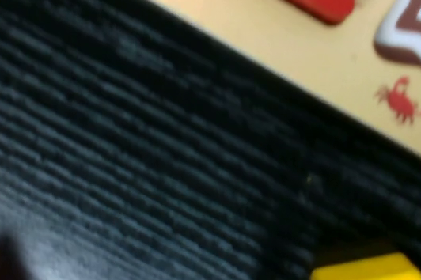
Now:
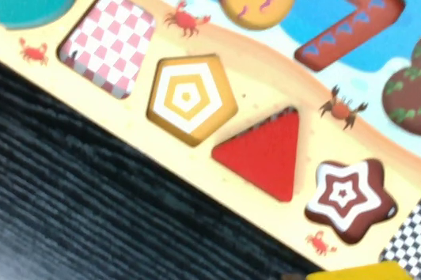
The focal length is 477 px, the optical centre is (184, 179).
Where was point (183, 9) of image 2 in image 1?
out of view
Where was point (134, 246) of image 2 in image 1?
[77, 136]
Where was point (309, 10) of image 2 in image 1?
out of view
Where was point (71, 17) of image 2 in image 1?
out of view
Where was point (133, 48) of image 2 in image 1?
out of view
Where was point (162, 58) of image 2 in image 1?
out of view
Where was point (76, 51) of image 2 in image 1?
out of view
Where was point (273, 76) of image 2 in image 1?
out of view
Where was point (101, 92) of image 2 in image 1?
out of view
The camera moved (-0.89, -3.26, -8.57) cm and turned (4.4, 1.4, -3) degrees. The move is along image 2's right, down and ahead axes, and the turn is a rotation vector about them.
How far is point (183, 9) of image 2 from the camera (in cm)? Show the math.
Match in image 1: out of view, so can't triangulate
Estimated depth ≈ 18.2 cm
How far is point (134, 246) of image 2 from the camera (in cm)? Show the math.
Match in image 1: (77, 136)
Lens distortion: small
Without the rotation = (77, 136) rotated by (-4.4, -1.4, 3) degrees = (67, 167)
Disparity in y = 167 - 246 = -79 px
Pixels from centre = 167 - 179 = -12 px
Depth = (focal length × move down - pixels from centre × move ahead) / disparity = (477 × (-3.26) - (-12) × (-8.57)) / (-79) = (-1555.02 - 102.84) / (-79) = -1657.86 / (-79) = 21.0 cm
